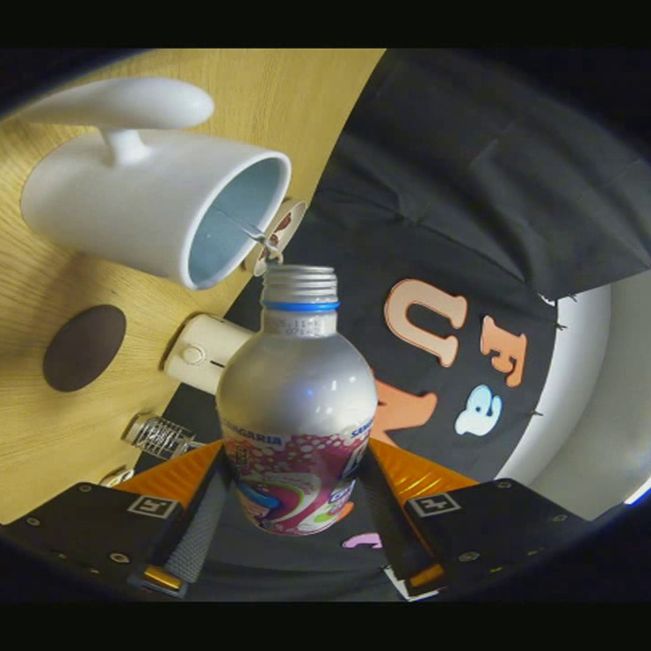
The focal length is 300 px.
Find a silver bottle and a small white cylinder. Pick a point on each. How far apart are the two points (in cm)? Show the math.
Silver bottle: pixel (297, 397), depth ≈ 9.6 cm
Small white cylinder: pixel (202, 353), depth ≈ 39.2 cm
Gap in the image plane ≈ 12.0 cm
Depth gap = 39.2 − 9.6 = 29.6 cm
Distance = √(gap in the image plane² + depth gap²) = √(12.0² + 29.6²) = 31.9 cm
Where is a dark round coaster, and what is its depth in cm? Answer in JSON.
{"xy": [84, 348], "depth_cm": 20.5}
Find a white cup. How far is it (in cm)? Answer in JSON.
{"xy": [151, 204], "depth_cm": 7.5}
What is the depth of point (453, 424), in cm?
69.5
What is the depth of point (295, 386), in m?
0.097
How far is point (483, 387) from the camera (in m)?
0.709
